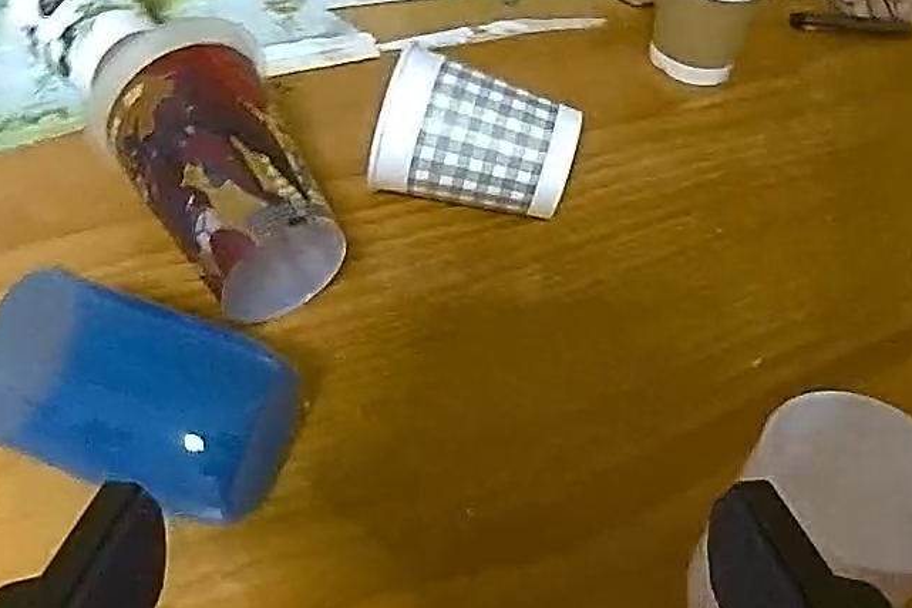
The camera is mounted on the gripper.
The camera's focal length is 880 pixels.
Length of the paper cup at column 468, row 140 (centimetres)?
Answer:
8.5 cm
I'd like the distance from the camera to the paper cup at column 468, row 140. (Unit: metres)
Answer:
0.371 m
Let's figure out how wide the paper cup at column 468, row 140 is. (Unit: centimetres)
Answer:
5.7 cm
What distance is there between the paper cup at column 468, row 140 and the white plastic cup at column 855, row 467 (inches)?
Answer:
8.4 in
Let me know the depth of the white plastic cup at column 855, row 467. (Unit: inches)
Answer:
8.5 in
